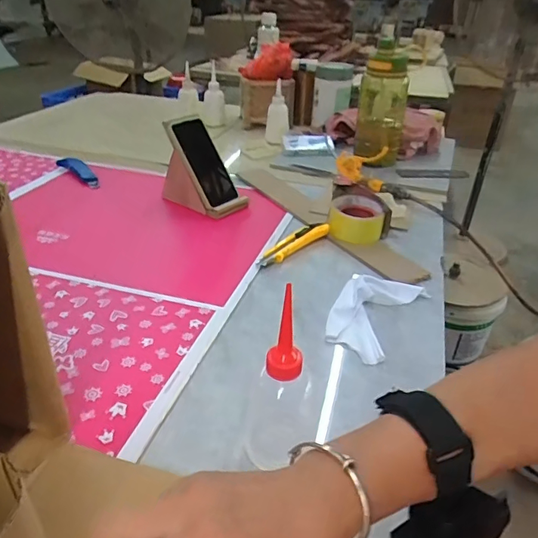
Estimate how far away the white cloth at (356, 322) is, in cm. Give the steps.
Edge pixels: (411, 284), (364, 364)
Actual size across the line of sight ≈ 12.0 cm
Size in pixels = √((411 - 364)² + (364 - 284)²) = 93 px
Focal length ≈ 470 px
Distance from the camera = focal length × actual size / size in pixels = 470 × 12.0 / 93 = 60.6 cm
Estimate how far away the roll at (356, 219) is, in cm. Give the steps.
Edge pixels: (327, 219), (384, 219)
Actual size across the line of sight ≈ 9.7 cm
Size in pixels = 384 - 327 = 57 px
Distance from the camera = focal length × actual size / size in pixels = 470 × 9.7 / 57 = 80.0 cm
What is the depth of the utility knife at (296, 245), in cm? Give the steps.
Edge pixels: (258, 264), (327, 224)
Actual size across the line of sight ≈ 12.8 cm
Size in pixels = √((327 - 258)² + (264 - 224)²) = 80 px
Distance from the camera = focal length × actual size / size in pixels = 470 × 12.8 / 80 = 75.2 cm
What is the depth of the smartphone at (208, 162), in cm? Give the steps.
Edge pixels: (183, 121), (225, 203)
Actual size across the line of sight ≈ 16.9 cm
Size in pixels = √((225 - 183)² + (203 - 121)²) = 92 px
Distance from the camera = focal length × actual size / size in pixels = 470 × 16.9 / 92 = 86.3 cm
